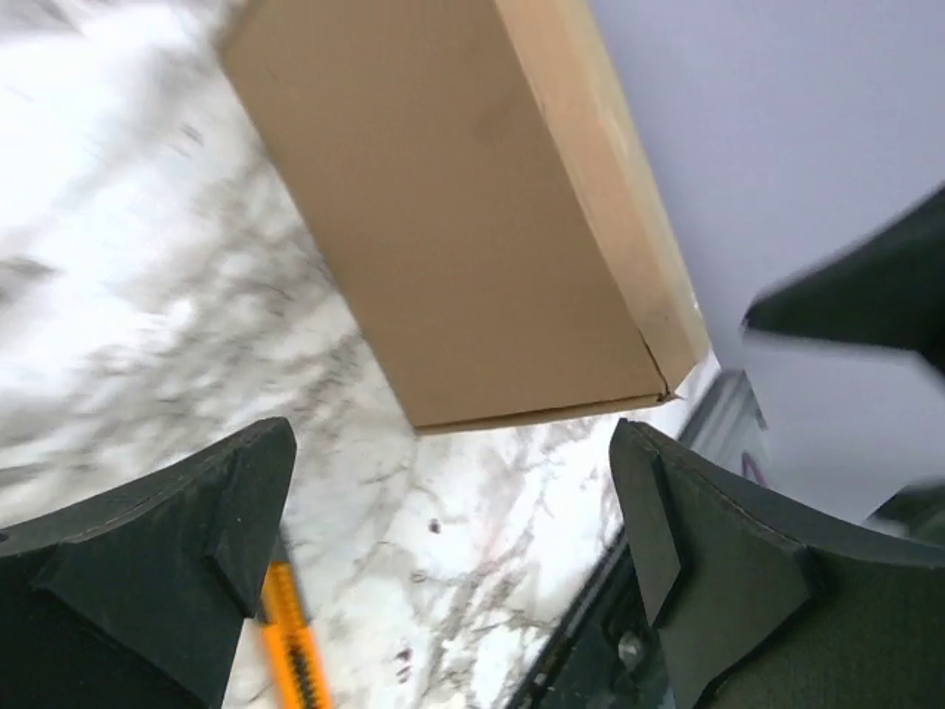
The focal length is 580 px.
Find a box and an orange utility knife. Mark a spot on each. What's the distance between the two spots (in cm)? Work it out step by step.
Box: pixel (454, 144), depth ≈ 26.2 cm
Orange utility knife: pixel (284, 619), depth ≈ 29.7 cm
Difference across the image ≈ 24.8 cm
Depth difference = 29.7 - 26.2 = 3.5 cm
Straight-line distance = sqrt(difference across the image^2 + depth difference^2) = sqrt(24.8^2 + 3.5^2) = 25.0 cm
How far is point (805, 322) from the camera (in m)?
0.200
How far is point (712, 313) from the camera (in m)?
0.723
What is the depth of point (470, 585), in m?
0.400
